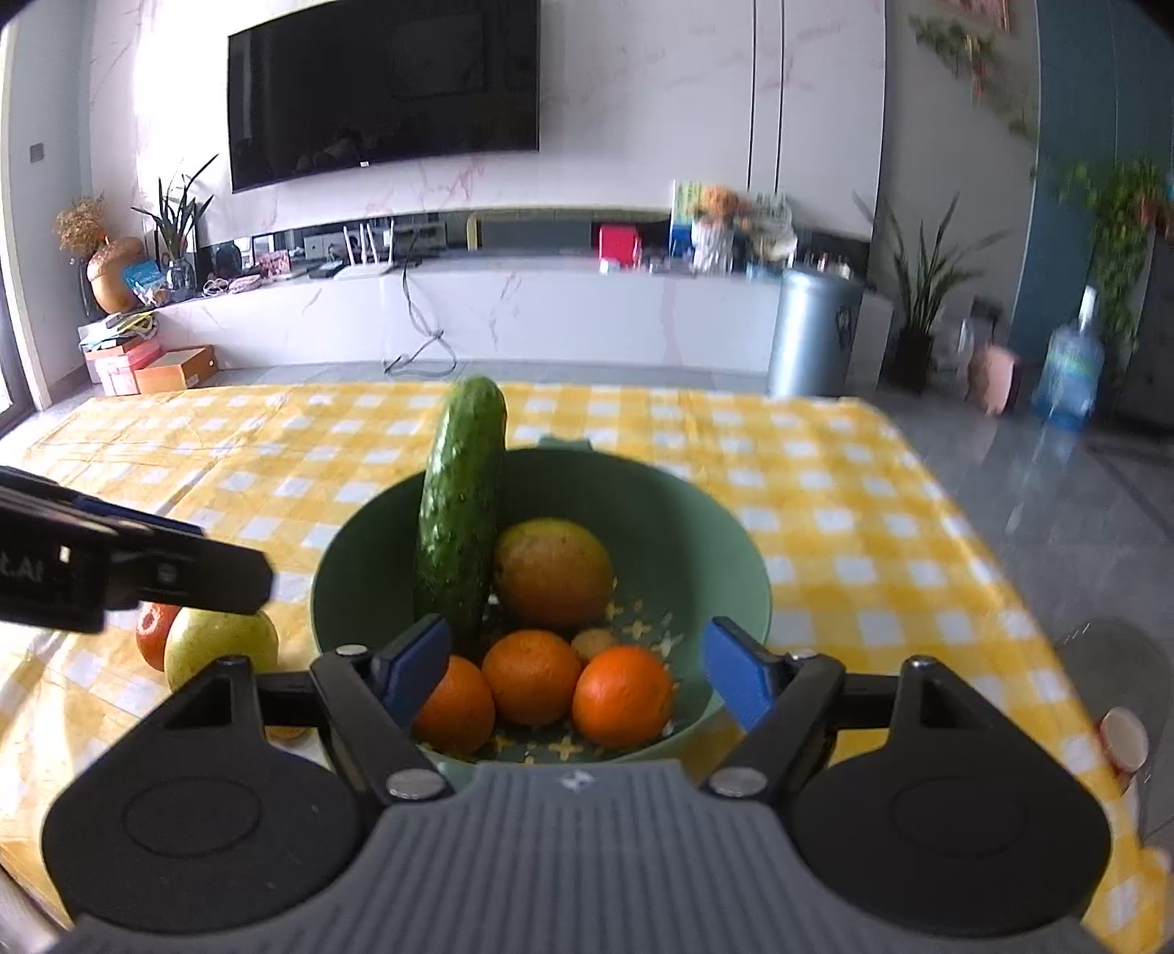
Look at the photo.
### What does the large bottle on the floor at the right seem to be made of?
Clear bluish plastic.

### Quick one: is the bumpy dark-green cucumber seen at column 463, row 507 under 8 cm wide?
Yes

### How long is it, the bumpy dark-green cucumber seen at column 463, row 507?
Roughly 12.9 cm

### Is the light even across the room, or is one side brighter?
The left side is brighter, with strong light coming in from that edge.

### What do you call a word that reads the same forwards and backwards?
A word that reads the same both ways is called a palindrome.

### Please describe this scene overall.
A gripper is held over a table with a yellow and white checked cloth, facing a bowl of fresh produce. Behind the table is a living room with a wall-mounted television, a long low shelf and several plants.

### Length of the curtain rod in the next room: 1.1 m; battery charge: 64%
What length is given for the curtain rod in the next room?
The curtain rod's length is given as 1.1 m.

